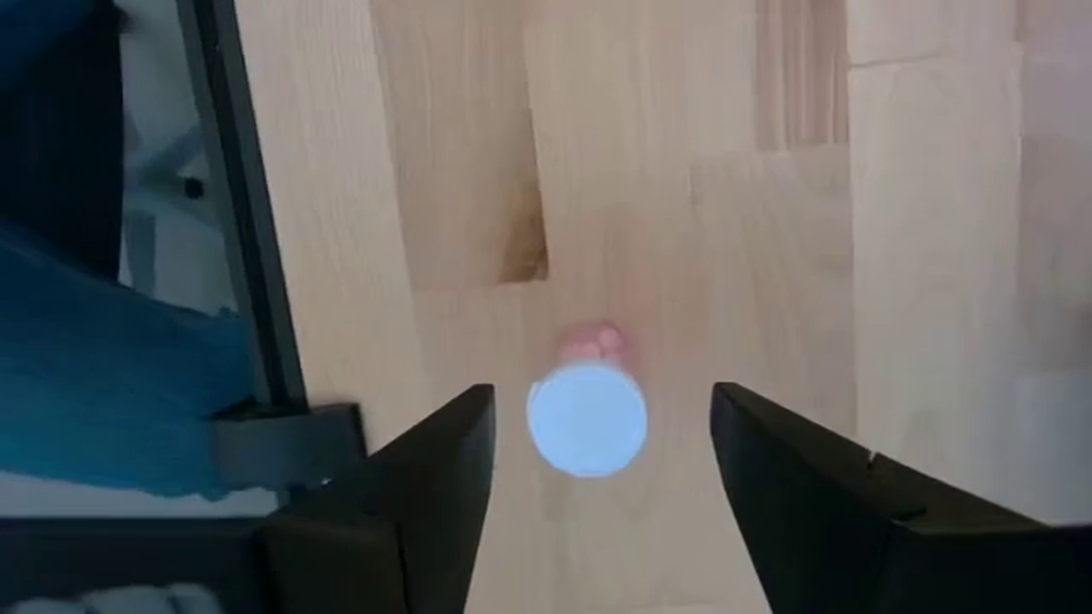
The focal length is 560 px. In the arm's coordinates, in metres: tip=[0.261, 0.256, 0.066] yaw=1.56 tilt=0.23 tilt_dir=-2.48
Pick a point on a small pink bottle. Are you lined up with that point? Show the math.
Small pink bottle: at (589, 418)
Going straight down, the gripper lands at: (605, 383)
Gap right in the picture ≈ -0.003 m
Gap up in the picture ≈ -0.008 m
Picture right, in the arm's axes = (cos(yaw), sin(yaw)) = (cos(1.56), sin(1.56)) = (0.011, 1.000)
Picture up, in the arm's axes = (-sin(yaw), cos(yaw)) = (-1.000, 0.011)
Move = gap right * picture right + gap up * picture up = -0.003 * (0.011, 1.000) + (-0.008) * (-1.000, 0.011) = (0.008, -0.003) m
Target = tip + move = (0.261, 0.256) + (0.008, -0.003) = (0.269, 0.253) m
Distance to move = sqrt(0.008^2 + (-0.003)^2) = 0.009 m
Lined up (within 0.02 m)? 0.009 < 0.02, so yes
